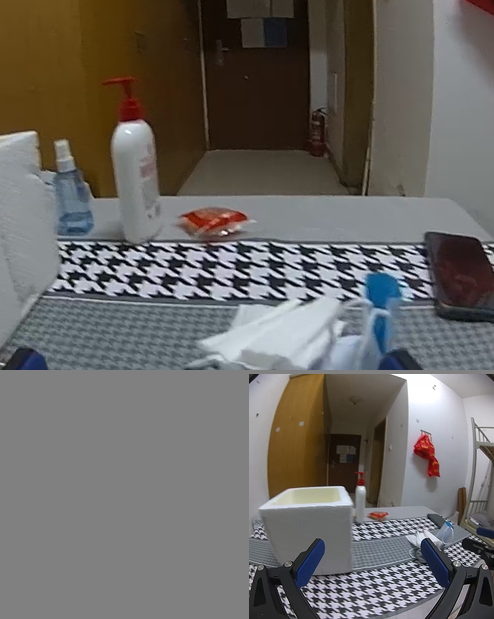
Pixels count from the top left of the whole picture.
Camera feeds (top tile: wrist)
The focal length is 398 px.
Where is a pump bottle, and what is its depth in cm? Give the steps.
Position in the image: (137, 180)
Opposite edges: (126, 77), (141, 243)
Size in pixels = sqrt((141 - 126)^2 + (243 - 77)^2) = 167 px
Real size ≈ 20.0 cm
Distance from the camera = focal length * real size / size in pixels = 398 * 20.0 / 167 = 47.7 cm
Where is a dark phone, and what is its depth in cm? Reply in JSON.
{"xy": [466, 277], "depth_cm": 34.4}
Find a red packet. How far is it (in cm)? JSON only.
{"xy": [214, 222], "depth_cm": 47.4}
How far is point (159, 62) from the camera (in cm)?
235.0
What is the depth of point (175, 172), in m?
2.86
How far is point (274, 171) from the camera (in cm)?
332.5
